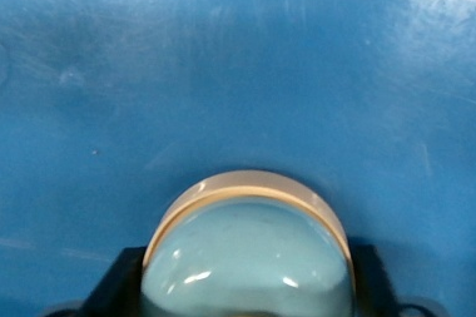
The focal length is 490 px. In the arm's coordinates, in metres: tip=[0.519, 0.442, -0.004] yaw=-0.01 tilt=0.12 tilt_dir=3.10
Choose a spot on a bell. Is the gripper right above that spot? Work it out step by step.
Bell: at (248, 282)
Where the gripper would land: (248, 264)
Error right in the image ≈ 0.008 m
Error up in the image ≈ 0.016 m, ignoring height (the point only appears below the landing spot because of the viewpoint)
Image right, in the arm's axes = (cos(yaw), sin(yaw)) = (cos(-0.01), sin(-0.01)) = (1.000, -0.010)
Image up, in the arm's axes = (-sin(yaw), cos(yaw)) = (0.010, 1.000)
Move = error right × image right + error up × image up = 0.008 × (1.000, -0.010) + 0.016 × (0.010, 1.000) = (0.008, 0.016) m
Goal = tip + move = (0.519, 0.442) + (0.008, 0.016) = (0.527, 0.458) m
Length of the move = √(0.008² + 0.016²) = 0.018 m
Lined up (within 0.02 m)? 0.018 < 0.02, so yes
